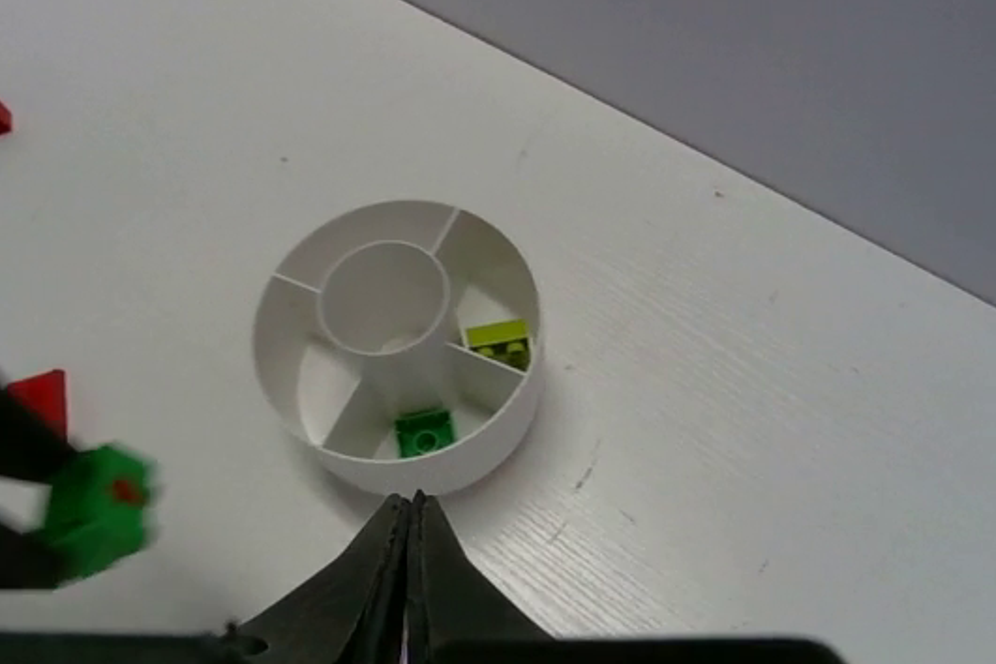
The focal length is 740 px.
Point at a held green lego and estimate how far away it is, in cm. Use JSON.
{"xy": [96, 511], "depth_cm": 22.2}
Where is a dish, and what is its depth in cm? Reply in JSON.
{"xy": [522, 411], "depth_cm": 36.8}
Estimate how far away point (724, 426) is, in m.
0.421
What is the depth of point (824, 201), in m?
0.447
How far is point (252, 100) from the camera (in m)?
0.560
